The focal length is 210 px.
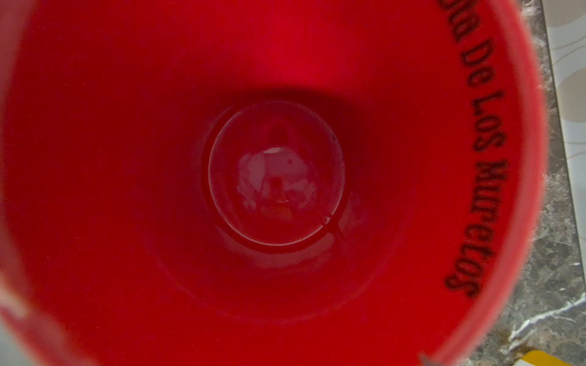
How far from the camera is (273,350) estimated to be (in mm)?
60

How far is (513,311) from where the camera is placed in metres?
0.19

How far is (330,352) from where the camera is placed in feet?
0.17

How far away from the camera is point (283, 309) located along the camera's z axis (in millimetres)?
77

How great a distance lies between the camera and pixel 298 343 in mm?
62

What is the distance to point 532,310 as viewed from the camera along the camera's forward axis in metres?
0.19

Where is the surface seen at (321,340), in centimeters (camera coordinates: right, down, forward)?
(0.8, 4.0, 5.5)

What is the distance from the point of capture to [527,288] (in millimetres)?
192

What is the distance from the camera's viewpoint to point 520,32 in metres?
0.04

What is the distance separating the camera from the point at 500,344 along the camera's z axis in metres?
0.19
